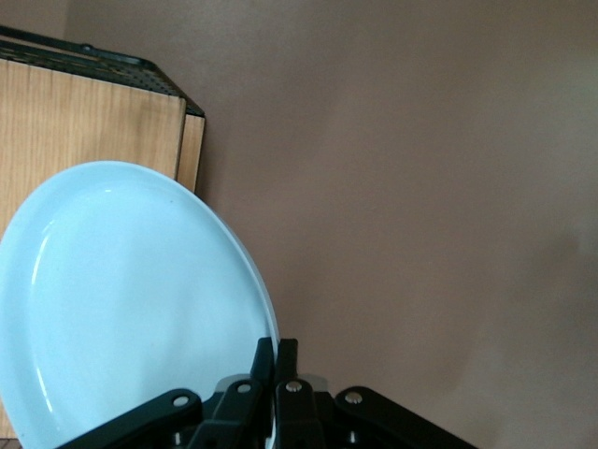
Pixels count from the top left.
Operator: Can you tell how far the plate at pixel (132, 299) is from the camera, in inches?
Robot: 6.5 in
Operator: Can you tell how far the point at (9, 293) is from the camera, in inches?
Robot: 6.5 in
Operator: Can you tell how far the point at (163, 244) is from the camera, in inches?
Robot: 6.2 in
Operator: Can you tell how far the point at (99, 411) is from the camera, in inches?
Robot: 6.6 in
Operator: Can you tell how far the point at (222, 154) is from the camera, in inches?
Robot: 16.7 in
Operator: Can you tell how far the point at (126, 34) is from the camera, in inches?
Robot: 15.0 in
